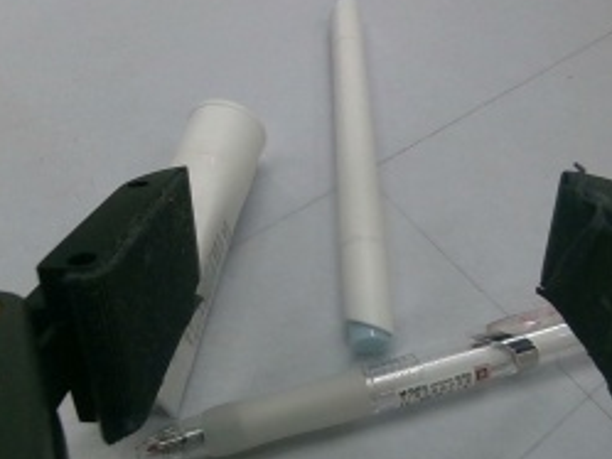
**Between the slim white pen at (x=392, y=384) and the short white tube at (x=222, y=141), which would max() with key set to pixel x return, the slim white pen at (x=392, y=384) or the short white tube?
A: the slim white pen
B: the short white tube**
A: the slim white pen

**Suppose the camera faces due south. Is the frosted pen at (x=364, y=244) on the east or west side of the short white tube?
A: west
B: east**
A: west

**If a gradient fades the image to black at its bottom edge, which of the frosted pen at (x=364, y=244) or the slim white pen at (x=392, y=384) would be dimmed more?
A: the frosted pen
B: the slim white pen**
B: the slim white pen

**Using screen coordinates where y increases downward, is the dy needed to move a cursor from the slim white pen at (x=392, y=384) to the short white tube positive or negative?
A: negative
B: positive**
A: negative

